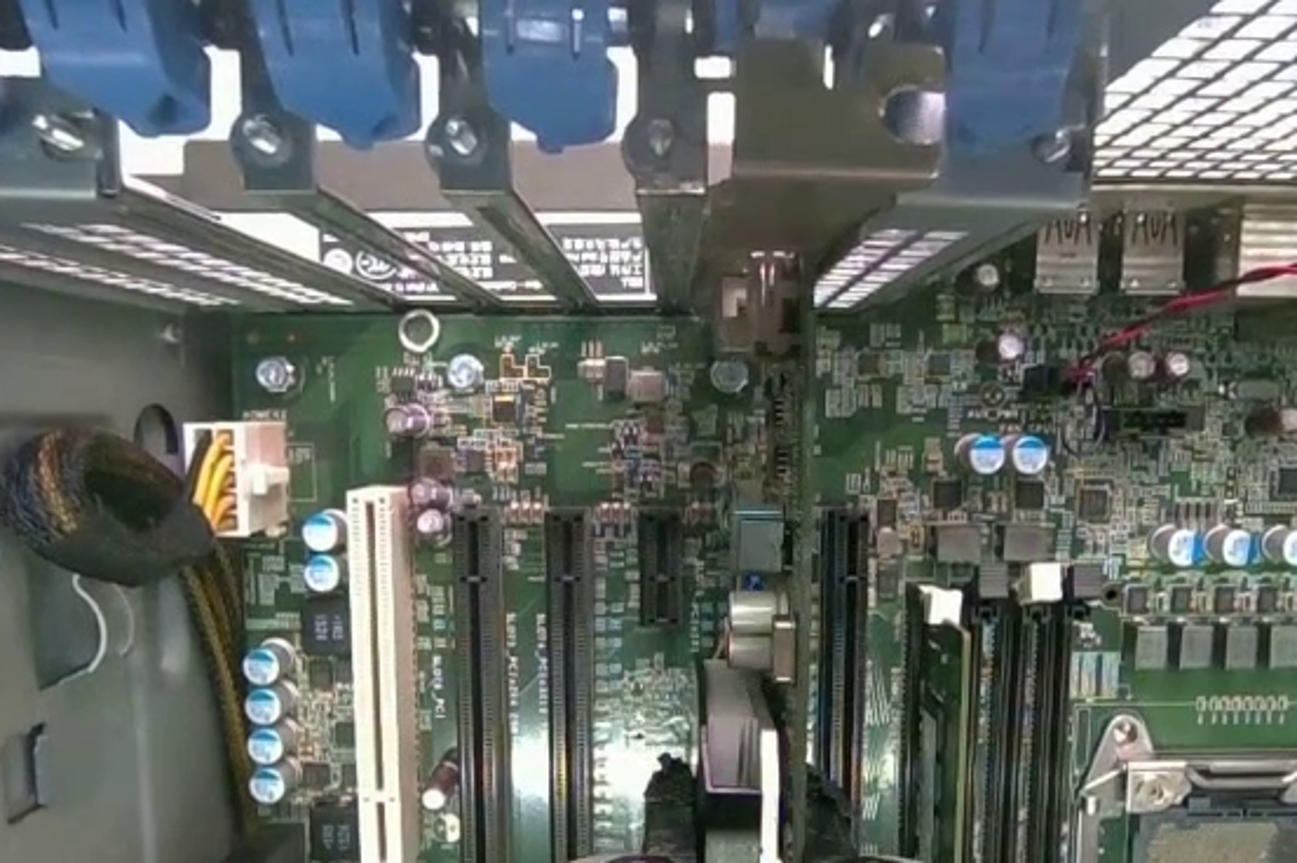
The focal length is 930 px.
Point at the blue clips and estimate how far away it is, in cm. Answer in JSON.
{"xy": [538, 36], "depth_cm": 8.1}
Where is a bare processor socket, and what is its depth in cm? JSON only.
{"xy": [1225, 833], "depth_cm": 21.6}
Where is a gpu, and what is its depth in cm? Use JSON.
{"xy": [744, 810], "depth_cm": 12.9}
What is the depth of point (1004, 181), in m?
0.096
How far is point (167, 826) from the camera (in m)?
0.190
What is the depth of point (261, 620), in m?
0.209
